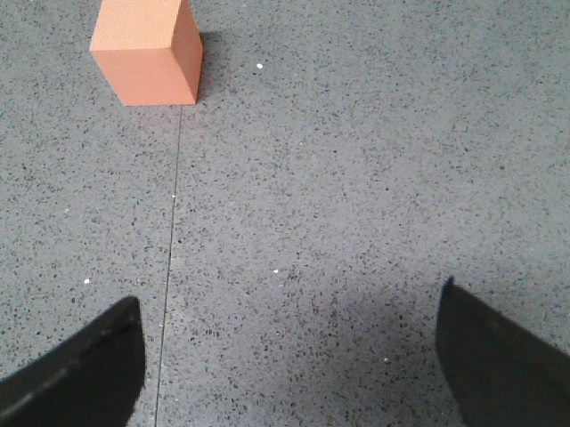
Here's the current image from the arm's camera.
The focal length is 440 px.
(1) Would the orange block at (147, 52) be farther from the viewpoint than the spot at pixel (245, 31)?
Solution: No.
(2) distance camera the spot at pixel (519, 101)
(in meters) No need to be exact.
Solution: That's 0.34 meters.
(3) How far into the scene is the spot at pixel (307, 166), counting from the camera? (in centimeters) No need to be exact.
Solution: It's 33 centimeters away.
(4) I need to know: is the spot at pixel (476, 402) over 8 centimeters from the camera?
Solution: Yes.
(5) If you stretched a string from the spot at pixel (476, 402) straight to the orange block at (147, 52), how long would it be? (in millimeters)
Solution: Best guess: 290 millimeters.
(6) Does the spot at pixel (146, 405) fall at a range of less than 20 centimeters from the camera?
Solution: No.
